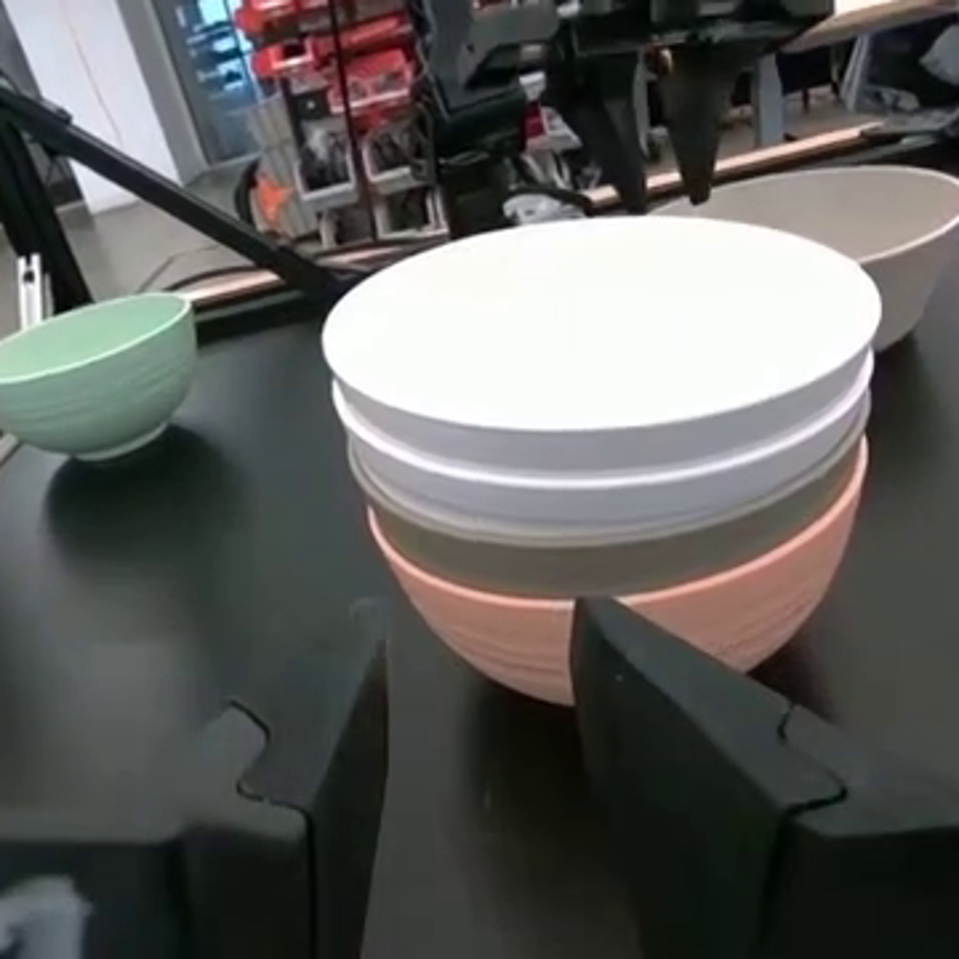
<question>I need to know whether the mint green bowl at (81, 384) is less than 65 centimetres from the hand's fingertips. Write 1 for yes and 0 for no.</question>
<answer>1</answer>
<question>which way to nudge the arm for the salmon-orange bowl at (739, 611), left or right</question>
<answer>right</answer>
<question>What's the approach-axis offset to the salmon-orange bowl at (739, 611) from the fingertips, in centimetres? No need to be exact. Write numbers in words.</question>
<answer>eight centimetres</answer>
